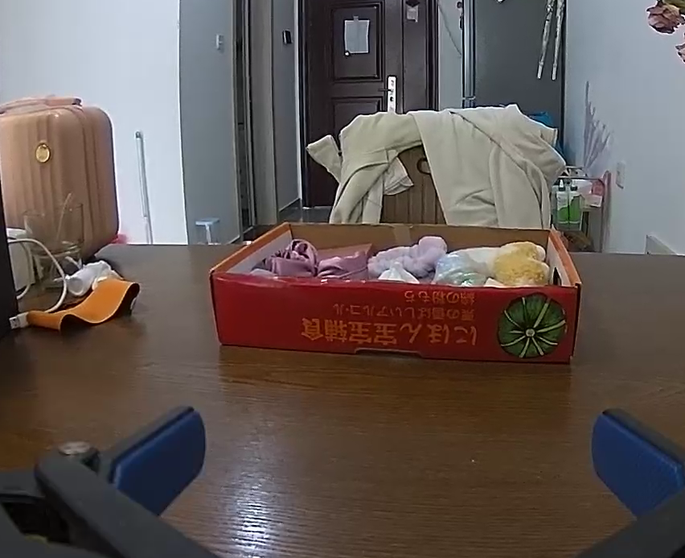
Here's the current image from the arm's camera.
How much extra distance from the camera does the point at [100, 69] have compared with the point at [656, 214]?

~139.0 centimeters.

How far is the point at [330, 346] to the point at [656, 214]?

~135.8 centimeters.

Looking at this photo, what's the depth of the point at [611, 168]?

~201.6 centimeters.

Report the depth difference of the point at [502, 417] with respect to the point at [161, 456].

~29.7 centimeters.

How far is the point at [330, 346] from where the picture was taken?

~52.5 centimeters.

If I'm looking through this camera, how far away is the point at [625, 436]?

~10.9 centimeters.

